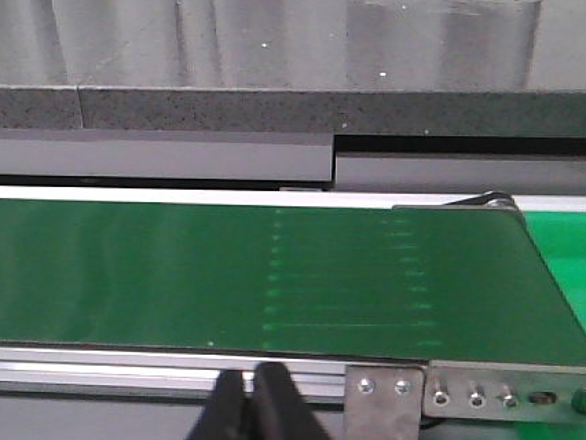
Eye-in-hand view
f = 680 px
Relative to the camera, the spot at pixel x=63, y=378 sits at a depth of 0.304 metres.
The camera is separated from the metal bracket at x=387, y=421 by 0.306 metres.
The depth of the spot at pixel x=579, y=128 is 0.573 metres.
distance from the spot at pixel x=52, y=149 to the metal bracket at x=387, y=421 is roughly 0.429 metres
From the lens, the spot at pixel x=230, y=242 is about 0.384 metres away.
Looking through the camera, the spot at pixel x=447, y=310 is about 0.330 metres away.
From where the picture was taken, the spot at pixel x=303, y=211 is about 0.420 metres away.
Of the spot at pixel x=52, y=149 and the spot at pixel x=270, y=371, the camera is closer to the spot at pixel x=270, y=371.
